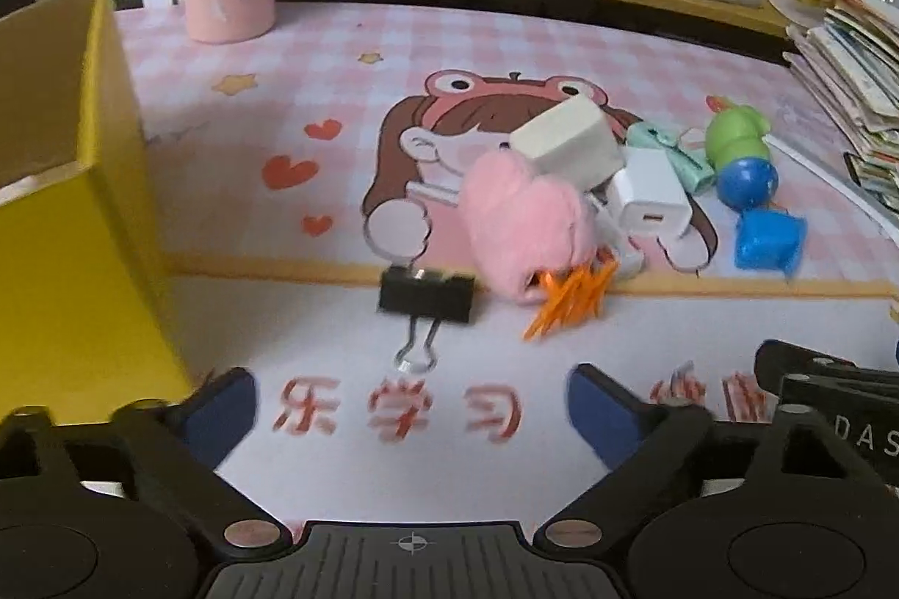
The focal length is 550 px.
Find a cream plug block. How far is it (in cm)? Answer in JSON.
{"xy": [568, 139], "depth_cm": 27.8}
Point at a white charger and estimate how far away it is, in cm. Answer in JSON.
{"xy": [649, 197], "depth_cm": 28.2}
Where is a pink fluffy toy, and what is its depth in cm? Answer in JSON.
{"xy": [524, 223], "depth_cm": 22.8}
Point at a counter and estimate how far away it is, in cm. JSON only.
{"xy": [341, 87], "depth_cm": 40.0}
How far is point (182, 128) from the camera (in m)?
0.357
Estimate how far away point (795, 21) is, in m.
0.520
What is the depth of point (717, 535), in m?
0.054
